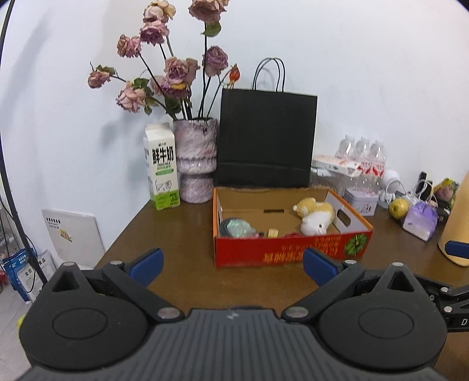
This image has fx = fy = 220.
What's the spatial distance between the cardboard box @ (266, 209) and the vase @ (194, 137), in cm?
Looks like 27.5cm.

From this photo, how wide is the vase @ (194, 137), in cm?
11.0cm or so.

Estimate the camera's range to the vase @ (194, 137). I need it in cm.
I'd estimate 54.7cm.

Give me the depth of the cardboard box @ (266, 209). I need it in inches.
Depth: 23.5in.

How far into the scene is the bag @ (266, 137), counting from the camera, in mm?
The bag @ (266, 137) sits about 551mm away.

